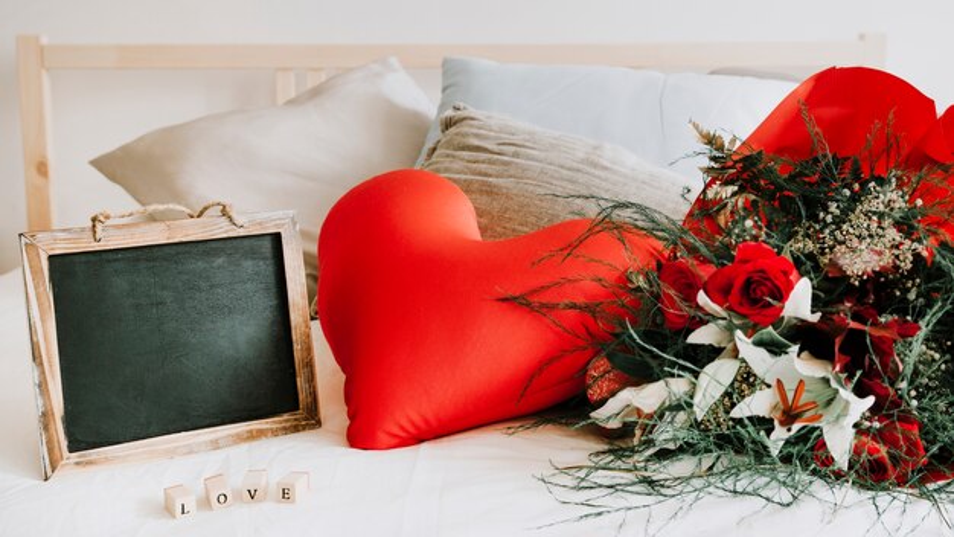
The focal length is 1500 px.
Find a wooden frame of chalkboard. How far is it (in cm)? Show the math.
Location: (169, 337)
Opposite edges: (35, 359), (307, 316)
Span in pixels = sqrt((307 - 35)^2 + (359 - 316)^2) = 275 px
Physical span ≈ 30.1 cm
Depth = focal length * physical span / span in pixels = 1500 * 30.1 / 275 = 164.2 cm
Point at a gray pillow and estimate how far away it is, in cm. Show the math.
Location: (613, 104)
Opposite edges: (442, 89), (762, 116)
Span in pixels = sqrt((762 - 442)^2 + (116 - 89)^2) = 321 px
Physical span ≈ 48.5 cm
Depth = focal length * physical span / span in pixels = 1500 * 48.5 / 321 = 226.6 cm
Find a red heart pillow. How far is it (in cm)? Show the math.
Location: (450, 310)
Opposite edges: (319, 298), (590, 322)
Span in pixels = sqrt((590 - 319)^2 + (322 - 298)^2) = 272 px
Physical span ≈ 29.9 cm
Depth = focal length * physical span / span in pixels = 1500 * 29.9 / 272 = 164.9 cm
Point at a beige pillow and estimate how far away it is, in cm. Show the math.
Location: (284, 150)
Opposite edges: (113, 180), (430, 116)
Span in pixels = sqrt((430 - 113)^2 + (180 - 116)^2) = 323 px
Physical span ≈ 49.4 cm
Depth = focal length * physical span / span in pixels = 1500 * 49.4 / 323 = 229.4 cm
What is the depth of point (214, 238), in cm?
167.2
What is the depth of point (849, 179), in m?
1.566
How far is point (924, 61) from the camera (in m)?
2.660
